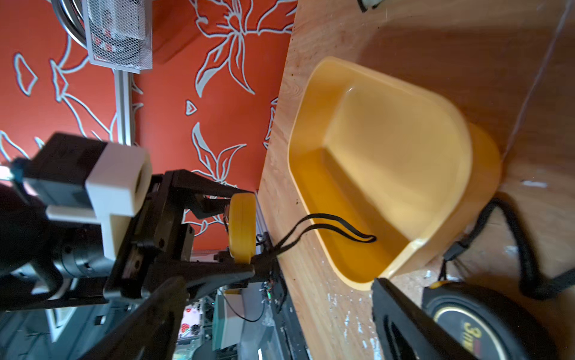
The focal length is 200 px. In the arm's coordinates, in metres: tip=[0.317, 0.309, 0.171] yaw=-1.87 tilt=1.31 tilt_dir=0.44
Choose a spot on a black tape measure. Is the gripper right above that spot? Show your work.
Black tape measure: pixel (494, 328)
Where the gripper would land: (477, 277)
Gap right in the image ~ 0.018 m
Gap up in the image ~ -0.021 m
Image right, in the arm's axes = (cos(yaw), sin(yaw)) = (cos(-1.87), sin(-1.87)) = (-0.295, -0.956)
Image up, in the arm's axes = (-sin(yaw), cos(yaw)) = (0.956, -0.295)
Move = gap right * image right + gap up * image up = 0.018 * (-0.295, -0.956) + (-0.021) * (0.956, -0.295) = (-0.025, -0.011) m
New position = tip + move = (0.317, 0.309) + (-0.025, -0.011) = (0.292, 0.298) m
Distance to move = sqrt((-0.025)**2 + (-0.011)**2) = 0.027 m
Lined up (within 0.02 m)? 0.027 >= 0.02, so no
